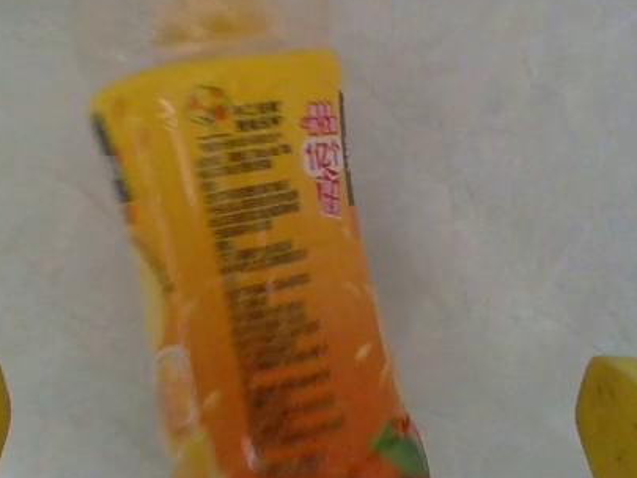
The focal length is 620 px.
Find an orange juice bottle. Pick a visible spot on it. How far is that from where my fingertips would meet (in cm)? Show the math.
Where the fingertips would meet: at (293, 390), depth ≈ 9.3 cm
Orange juice bottle: at (288, 431), depth ≈ 12.7 cm
Ahead = object depth - fingertip depth = 12.7 - 9.3 = 3.4 cm
Right of the fingertips ≈ 0.0 cm
Down from the fingertips ≈ 2.1 cm
Total distance = √(ahead² + right² + down²) = √(3.4² + 0.0² + 2.1²) = 4.0 cm
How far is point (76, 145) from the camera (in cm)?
19.0
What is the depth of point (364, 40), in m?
0.193
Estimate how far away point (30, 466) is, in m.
0.186
